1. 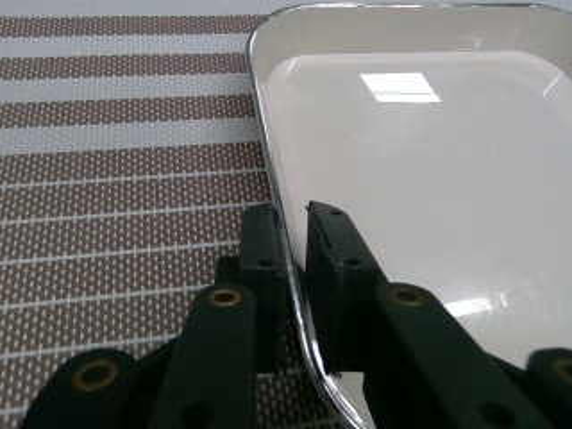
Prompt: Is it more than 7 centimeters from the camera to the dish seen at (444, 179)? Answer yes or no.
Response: Yes.

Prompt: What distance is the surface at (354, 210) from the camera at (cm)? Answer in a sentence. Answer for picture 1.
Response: The camera is 12.1 centimeters from the surface at (354, 210).

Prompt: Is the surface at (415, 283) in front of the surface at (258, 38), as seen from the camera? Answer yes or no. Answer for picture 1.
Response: Yes.

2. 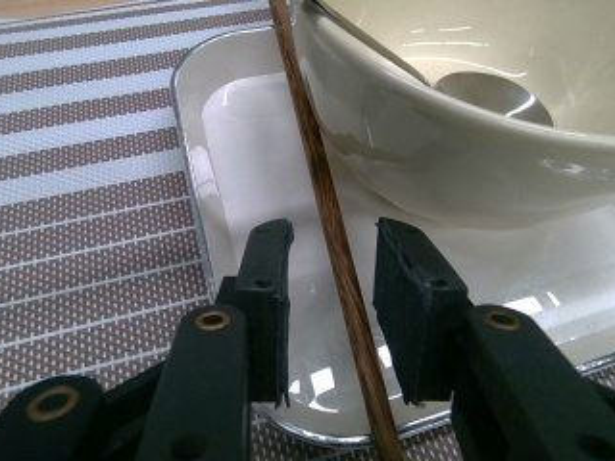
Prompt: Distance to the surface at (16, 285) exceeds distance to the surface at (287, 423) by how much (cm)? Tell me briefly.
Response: Around 3.9 centimeters deeper.

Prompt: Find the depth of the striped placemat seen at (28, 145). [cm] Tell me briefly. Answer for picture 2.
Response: Depth: 15.1 centimeters.

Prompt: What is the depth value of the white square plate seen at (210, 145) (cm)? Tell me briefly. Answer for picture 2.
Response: Close to 15.5 centimeters.

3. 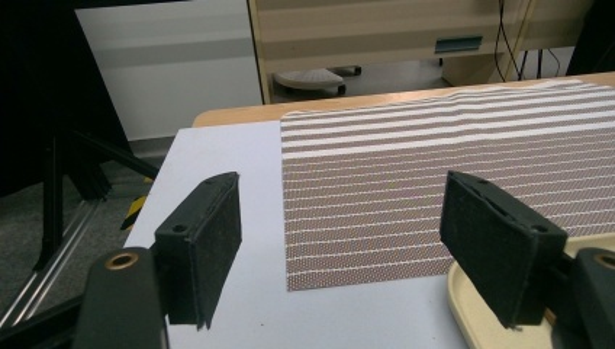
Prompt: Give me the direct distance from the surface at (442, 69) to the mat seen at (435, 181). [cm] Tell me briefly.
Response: Approximately 217.8 centimeters.

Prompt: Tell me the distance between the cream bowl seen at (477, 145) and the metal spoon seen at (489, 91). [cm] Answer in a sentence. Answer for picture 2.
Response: I'd say 8.8 centimeters.

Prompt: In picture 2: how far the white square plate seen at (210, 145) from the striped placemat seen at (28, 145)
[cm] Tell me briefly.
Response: roughly 6.8 centimeters

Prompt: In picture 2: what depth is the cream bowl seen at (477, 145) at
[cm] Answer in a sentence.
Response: I'd say 8.2 centimeters.

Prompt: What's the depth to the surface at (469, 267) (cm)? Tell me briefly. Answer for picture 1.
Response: About 12.5 centimeters.

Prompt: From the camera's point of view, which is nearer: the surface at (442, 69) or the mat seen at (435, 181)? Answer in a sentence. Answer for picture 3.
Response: The mat seen at (435, 181) is nearer.

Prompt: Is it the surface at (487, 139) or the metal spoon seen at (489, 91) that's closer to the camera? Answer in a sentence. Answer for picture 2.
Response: The surface at (487, 139) is the nearer one.

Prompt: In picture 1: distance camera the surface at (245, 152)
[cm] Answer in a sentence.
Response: The surface at (245, 152) sits about 13.2 centimeters away.

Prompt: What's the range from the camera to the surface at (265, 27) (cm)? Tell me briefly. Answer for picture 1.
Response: Maybe 13.8 centimeters.

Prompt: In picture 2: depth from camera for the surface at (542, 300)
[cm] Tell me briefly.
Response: 13.0 centimeters.

